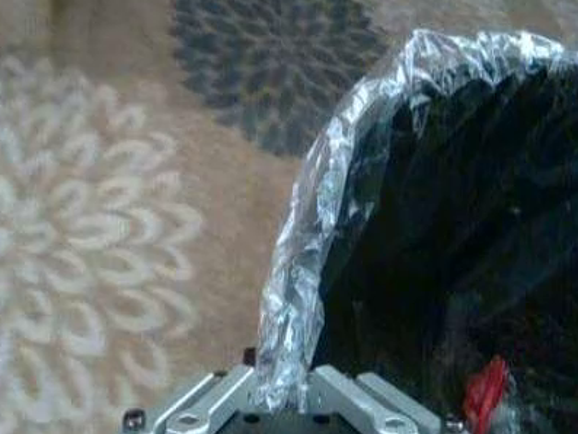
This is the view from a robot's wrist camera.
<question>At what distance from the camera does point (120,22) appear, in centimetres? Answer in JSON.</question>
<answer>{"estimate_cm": 67.0}</answer>
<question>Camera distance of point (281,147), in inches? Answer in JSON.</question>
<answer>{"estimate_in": 25.3}</answer>
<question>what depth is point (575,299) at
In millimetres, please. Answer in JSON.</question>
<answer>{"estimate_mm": 244}</answer>
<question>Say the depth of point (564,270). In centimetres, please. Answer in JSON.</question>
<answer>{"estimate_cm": 24.0}</answer>
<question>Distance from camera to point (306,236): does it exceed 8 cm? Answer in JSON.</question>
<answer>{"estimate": true}</answer>
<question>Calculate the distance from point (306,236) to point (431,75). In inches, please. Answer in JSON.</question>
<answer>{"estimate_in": 3.0}</answer>
